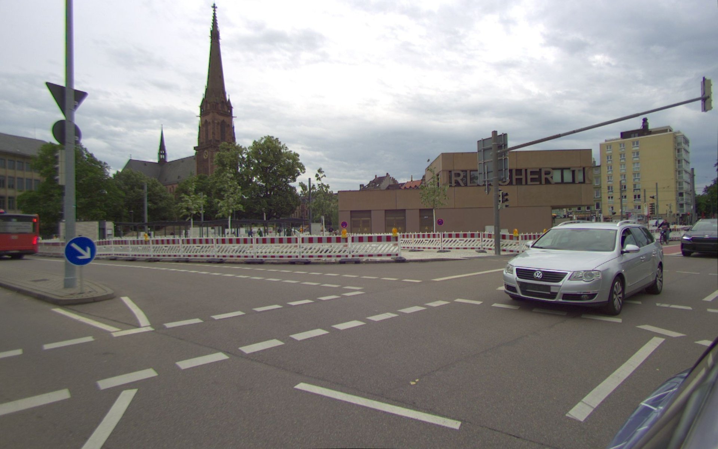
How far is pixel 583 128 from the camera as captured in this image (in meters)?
15.9

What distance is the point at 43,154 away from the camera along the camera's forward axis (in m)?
75.6

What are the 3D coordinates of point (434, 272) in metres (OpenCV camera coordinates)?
(2.45, 1.52, 11.27)

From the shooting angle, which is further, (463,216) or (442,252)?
(463,216)

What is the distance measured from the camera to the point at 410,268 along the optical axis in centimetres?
1265

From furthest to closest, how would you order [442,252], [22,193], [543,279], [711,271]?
[22,193] → [442,252] → [711,271] → [543,279]

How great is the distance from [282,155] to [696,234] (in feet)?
217

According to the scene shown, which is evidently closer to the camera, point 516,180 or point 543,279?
point 543,279

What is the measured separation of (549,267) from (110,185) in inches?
3646

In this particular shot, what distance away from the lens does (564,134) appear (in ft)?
54.4

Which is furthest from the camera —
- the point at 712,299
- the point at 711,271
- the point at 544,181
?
the point at 544,181

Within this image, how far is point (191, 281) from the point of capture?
10.2m

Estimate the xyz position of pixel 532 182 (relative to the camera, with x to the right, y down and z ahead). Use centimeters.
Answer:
(1528, -307, 3177)

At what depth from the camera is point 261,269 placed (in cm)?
1326

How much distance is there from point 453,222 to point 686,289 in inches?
943

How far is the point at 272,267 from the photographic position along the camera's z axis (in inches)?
544

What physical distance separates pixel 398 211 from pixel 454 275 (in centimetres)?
2217

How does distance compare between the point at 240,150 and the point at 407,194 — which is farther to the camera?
the point at 240,150

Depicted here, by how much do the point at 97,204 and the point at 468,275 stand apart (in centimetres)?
8684

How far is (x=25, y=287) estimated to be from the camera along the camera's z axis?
893 centimetres

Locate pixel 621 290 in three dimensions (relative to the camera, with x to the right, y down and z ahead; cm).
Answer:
(435, 109, 604)

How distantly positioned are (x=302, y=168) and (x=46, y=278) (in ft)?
221

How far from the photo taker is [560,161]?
3168 cm
